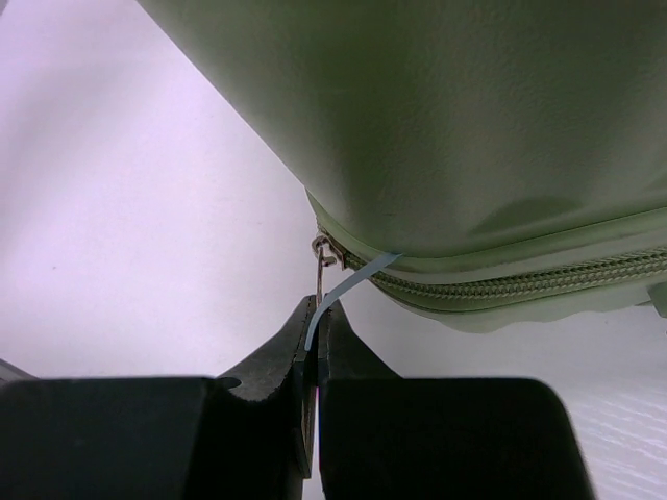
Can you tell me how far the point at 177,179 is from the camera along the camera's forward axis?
1.133ft

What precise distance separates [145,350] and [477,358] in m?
0.236

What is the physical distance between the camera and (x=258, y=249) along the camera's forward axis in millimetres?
294

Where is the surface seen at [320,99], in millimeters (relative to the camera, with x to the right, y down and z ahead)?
(-3, -28, 76)

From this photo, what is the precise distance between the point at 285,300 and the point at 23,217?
1.057 feet

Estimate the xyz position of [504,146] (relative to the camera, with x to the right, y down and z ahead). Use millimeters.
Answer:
(35, -22, 84)

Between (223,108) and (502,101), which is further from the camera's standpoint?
(223,108)

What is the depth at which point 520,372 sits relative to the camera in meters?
0.211

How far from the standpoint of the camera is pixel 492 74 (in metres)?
0.070

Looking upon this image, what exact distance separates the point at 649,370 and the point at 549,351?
1.67 inches

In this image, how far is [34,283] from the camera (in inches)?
14.89

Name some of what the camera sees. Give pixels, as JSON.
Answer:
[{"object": "thin light blue strip", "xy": [349, 281]}]

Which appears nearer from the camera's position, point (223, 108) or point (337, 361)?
point (337, 361)

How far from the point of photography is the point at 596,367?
20.0 cm

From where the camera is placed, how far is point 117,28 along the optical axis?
1.462 ft

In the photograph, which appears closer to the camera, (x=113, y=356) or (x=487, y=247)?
(x=487, y=247)

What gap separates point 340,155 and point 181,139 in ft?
1.024

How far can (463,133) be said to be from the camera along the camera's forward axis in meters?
0.081
